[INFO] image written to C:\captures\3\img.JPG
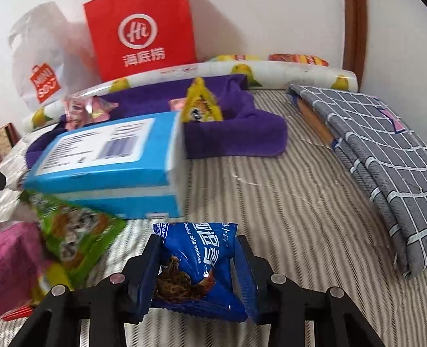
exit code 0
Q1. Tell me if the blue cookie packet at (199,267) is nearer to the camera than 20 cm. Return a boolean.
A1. True

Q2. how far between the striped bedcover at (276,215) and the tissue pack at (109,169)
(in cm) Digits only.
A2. 14

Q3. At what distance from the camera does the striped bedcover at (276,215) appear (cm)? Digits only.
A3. 16

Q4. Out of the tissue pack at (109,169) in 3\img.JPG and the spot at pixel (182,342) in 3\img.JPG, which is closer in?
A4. spot at pixel (182,342) in 3\img.JPG

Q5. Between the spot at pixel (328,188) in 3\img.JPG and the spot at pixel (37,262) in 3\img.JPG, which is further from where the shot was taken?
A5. spot at pixel (328,188) in 3\img.JPG

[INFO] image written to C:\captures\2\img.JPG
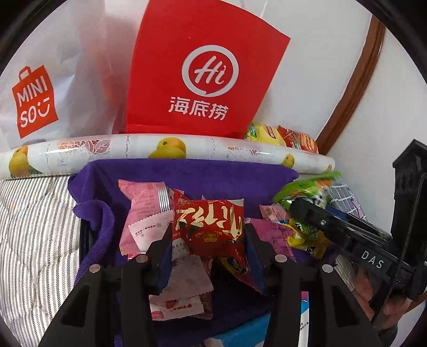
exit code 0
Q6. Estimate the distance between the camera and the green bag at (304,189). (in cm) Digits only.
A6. 17

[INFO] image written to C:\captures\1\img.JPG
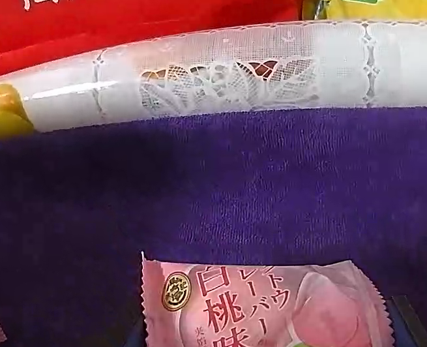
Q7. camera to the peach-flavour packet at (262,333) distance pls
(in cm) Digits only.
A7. 9

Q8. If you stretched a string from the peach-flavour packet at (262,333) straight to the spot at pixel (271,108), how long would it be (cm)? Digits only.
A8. 10

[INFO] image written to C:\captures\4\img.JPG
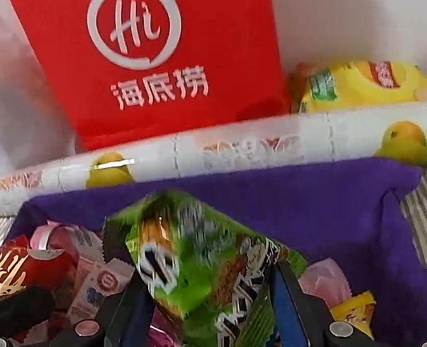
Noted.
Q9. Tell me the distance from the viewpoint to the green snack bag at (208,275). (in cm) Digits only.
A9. 10

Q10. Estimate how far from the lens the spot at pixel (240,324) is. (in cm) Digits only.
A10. 11

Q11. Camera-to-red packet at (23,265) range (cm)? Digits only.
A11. 14

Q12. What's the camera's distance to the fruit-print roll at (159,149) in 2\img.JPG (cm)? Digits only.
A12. 20

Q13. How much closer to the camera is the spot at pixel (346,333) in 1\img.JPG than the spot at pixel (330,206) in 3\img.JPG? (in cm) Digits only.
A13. 8

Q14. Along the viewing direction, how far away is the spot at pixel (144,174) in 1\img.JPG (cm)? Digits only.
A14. 19

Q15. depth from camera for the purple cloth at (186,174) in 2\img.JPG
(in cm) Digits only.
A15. 23

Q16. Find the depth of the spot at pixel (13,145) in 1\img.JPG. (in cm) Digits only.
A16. 20

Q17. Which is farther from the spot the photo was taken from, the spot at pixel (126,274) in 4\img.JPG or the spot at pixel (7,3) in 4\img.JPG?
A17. spot at pixel (7,3) in 4\img.JPG

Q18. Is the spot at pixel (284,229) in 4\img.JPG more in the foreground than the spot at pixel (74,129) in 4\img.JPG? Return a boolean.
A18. True

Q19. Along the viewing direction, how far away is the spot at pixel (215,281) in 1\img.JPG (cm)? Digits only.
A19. 11

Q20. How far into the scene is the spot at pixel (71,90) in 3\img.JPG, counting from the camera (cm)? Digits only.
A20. 37

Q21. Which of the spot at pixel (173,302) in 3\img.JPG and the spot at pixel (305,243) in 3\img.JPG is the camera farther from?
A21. spot at pixel (305,243) in 3\img.JPG

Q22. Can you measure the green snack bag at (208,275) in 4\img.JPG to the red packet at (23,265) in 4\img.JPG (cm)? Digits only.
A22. 11

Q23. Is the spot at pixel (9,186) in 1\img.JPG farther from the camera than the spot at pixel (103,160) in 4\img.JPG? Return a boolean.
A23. False

